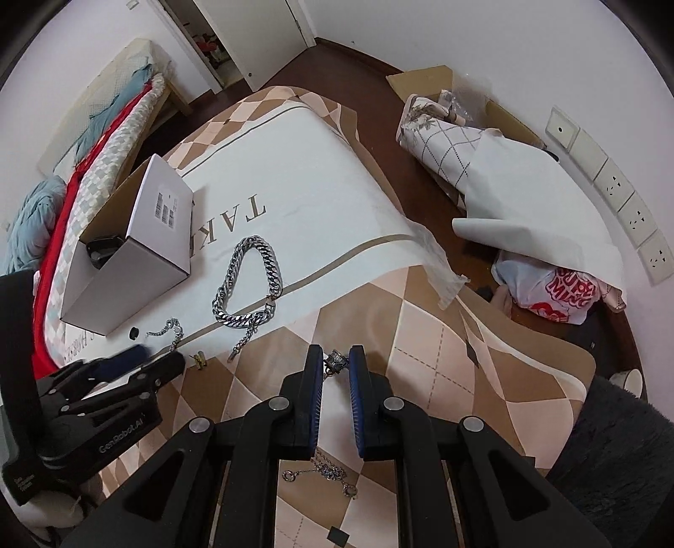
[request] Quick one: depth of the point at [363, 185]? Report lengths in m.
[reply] Around 0.187 m.
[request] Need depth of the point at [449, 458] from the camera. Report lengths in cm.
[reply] Around 6.0 cm.
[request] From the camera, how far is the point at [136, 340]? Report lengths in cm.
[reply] Around 20.2 cm.
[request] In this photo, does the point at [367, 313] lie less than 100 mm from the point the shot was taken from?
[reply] No.
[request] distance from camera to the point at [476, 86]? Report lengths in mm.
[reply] Around 486 mm.
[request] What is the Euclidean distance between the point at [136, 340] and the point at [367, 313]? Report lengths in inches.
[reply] Around 9.0 in.
